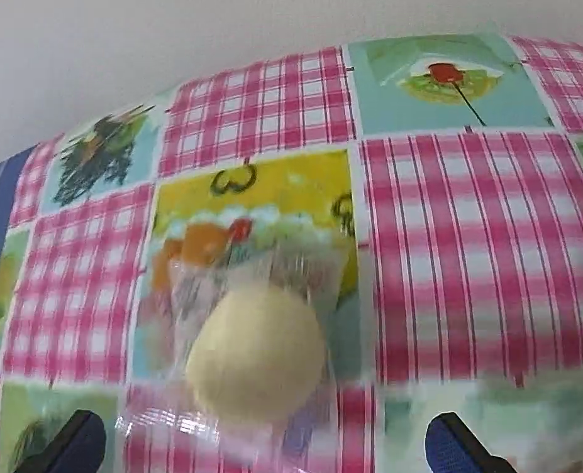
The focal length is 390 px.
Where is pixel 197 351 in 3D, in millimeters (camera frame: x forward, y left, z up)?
(126, 32, -39)

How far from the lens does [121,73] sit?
0.269 metres

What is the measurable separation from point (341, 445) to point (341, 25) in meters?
0.251

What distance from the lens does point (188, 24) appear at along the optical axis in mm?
239

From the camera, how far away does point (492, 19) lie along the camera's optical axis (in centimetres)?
21.4

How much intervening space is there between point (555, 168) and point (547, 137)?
2.2cm

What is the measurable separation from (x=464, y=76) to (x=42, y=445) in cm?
34.2

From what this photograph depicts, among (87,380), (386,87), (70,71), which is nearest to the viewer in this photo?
(87,380)

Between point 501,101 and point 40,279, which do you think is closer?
point 501,101

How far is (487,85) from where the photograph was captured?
202mm

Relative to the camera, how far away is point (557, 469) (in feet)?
0.357

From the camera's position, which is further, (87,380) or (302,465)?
(87,380)

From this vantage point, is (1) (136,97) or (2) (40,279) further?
(1) (136,97)

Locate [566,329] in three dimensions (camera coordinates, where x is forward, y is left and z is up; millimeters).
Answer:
(133, -120, -34)

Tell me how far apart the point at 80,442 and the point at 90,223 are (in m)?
0.190

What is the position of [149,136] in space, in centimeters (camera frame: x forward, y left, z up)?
(25.6, 9.8, 7.4)

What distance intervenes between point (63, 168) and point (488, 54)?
0.329 m

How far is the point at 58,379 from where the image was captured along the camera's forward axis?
7.40 inches

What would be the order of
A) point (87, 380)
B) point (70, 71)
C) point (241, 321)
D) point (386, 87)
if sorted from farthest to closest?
point (70, 71) > point (386, 87) > point (87, 380) > point (241, 321)

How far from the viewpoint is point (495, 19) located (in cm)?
21.4

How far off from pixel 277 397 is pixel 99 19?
0.281 metres

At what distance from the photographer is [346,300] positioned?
16.7cm

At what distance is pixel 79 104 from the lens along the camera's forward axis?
29.2 cm
